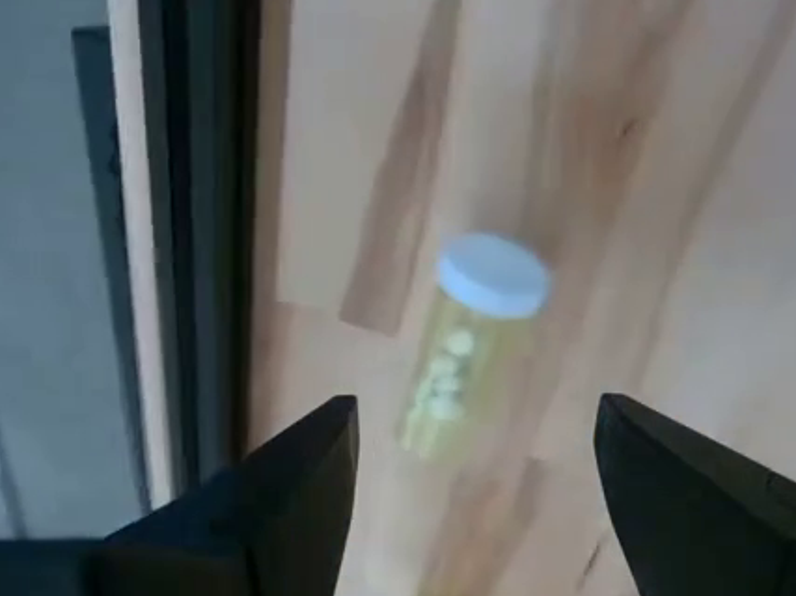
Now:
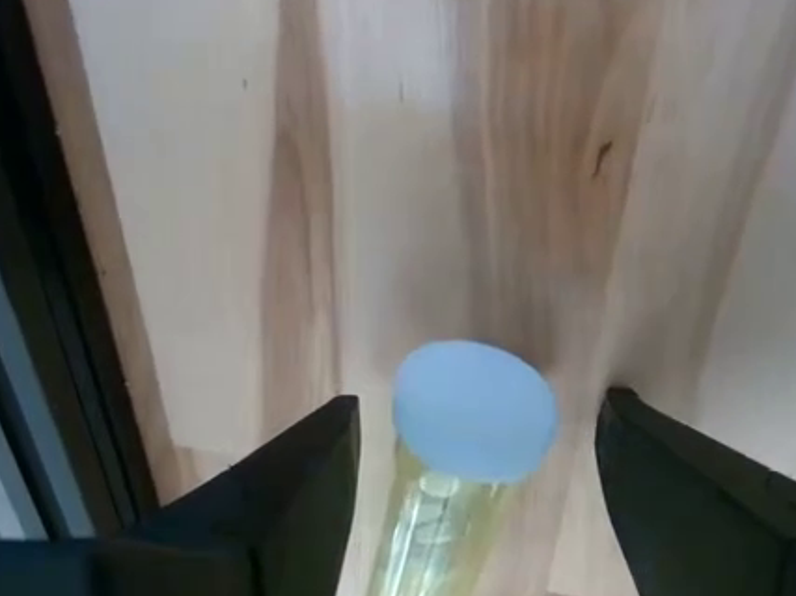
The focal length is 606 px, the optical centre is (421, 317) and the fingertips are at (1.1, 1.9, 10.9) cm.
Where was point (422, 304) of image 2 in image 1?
[488, 204]
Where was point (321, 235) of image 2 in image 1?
[428, 153]
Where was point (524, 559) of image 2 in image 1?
[516, 429]
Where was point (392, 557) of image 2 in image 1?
[416, 403]
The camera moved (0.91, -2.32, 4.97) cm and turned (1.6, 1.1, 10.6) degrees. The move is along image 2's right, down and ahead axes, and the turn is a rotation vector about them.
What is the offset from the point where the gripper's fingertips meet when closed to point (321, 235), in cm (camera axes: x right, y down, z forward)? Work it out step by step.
Match in image 1: (428, 153)
Lens distortion: small
With the camera's turn undone = (428, 153) rotated by (-1.6, -1.1, -10.6) degrees = (388, 173)
Disparity in x = 388 - 321 = 67 px
Pixels from centre = 388 - 421 = -33 px
Depth = (focal length * move right - pixels from centre * move ahead) / disparity = (606 * 0.91 - (-33) * 4.97) / 67 = (551.46 - (-164.01)) / 67 = 715.47 / 67 = 10.7 cm
Right of the camera = (x - centre x) * depth / focal length = (321 - 421) * 10.7 / 606 = -1.8 cm
Down from the camera = (y - centre y) * depth / focal length = (235 - 317) * 10.7 / 606 = -1.4 cm
From the fingertips = (right, down, depth) - fingertips = (-1.8, -1.4, 10.7) - (1.1, 1.9, 10.9) = (-2.9, -3.3, -0.2) cm
Between the fingers? no
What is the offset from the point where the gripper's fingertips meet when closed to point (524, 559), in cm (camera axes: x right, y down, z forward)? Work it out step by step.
Match in image 1: (516, 429)
Lens distortion: small
With the camera's turn undone = (516, 429) rotated by (-1.6, -1.1, -10.6) degrees = (525, 428)
Disparity in y = 428 - 559 = -131 px
Pixels from centre = 428 - 317 = 111 px
Depth = (focal length * move down - pixels from centre * move ahead) / disparity = (606 * (-2.32) - 111 * 4.97) / (-131) = (-1405.92 - 551.67) / (-131) = -1957.59 / (-131) = 14.9 cm
Right of the camera = (x - centre x) * depth / focal length = (524 - 421) * 14.9 / 606 = 2.5 cm
Down from the camera = (y - centre y) * depth / focal length = (559 - 317) * 14.9 / 606 = 6.0 cm
From the fingertips = (right, down, depth) - fingertips = (2.5, 6.0, 14.9) - (1.1, 1.9, 10.9) = (1.4, 4.1, 4.0) cm
Between the fingers? no
